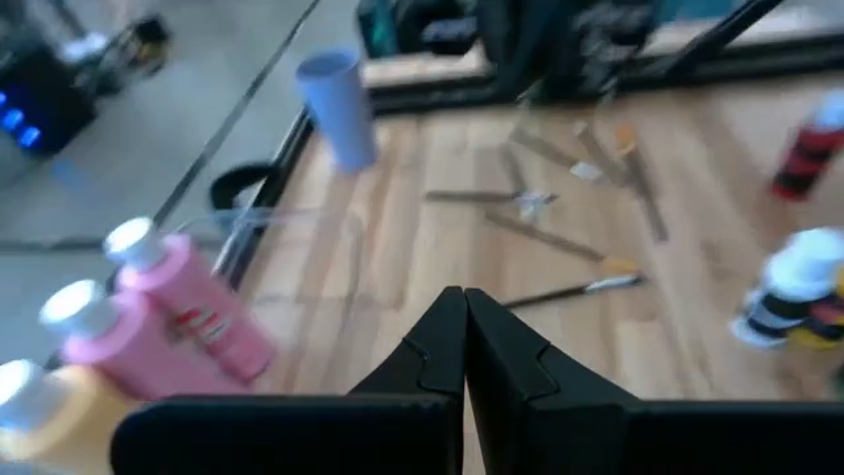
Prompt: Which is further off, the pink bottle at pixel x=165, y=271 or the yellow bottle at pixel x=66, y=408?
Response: The pink bottle, it's more distant.

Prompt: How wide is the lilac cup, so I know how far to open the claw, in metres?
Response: Just about 0.068 m.

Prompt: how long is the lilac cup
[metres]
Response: Around 0.147 m, longest side.

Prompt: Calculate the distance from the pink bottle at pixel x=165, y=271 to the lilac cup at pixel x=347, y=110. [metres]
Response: 0.286 m

